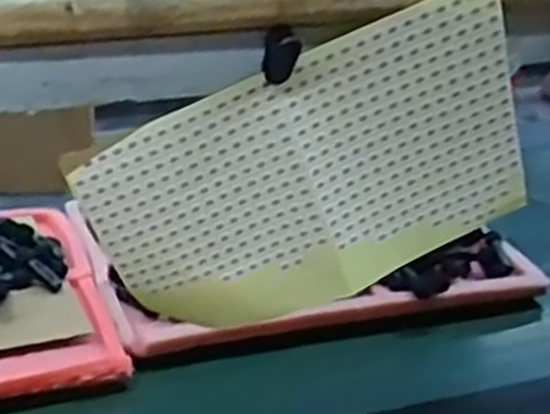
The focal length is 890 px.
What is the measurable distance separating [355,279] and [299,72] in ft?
0.362

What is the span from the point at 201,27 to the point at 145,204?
0.084 m

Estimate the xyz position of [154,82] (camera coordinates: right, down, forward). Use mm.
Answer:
(-50, -52, 369)

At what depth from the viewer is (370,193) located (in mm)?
428

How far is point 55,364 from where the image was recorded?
831mm

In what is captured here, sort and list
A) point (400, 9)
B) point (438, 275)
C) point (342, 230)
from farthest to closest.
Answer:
point (438, 275)
point (342, 230)
point (400, 9)

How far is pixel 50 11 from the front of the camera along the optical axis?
1.093 ft

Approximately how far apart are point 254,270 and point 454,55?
0.130 metres

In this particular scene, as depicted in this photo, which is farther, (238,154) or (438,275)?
(438,275)

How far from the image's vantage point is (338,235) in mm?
428

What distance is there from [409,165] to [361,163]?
0.081ft

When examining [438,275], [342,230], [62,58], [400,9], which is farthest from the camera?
[438,275]

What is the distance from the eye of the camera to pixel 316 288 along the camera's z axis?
439 millimetres

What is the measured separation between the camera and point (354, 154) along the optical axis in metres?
0.417

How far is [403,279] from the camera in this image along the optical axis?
102.0 cm

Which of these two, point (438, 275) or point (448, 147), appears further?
point (438, 275)

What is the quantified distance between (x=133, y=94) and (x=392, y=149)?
0.126 metres

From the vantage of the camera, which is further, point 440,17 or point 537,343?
point 537,343

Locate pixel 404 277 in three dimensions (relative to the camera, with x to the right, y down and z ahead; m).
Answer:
(0.142, 0.080, 1.022)

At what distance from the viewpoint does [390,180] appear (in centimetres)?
42.9

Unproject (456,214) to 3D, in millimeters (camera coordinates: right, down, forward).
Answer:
(87, 4, 451)

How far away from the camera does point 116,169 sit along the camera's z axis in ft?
1.266

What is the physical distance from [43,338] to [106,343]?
6.6 cm
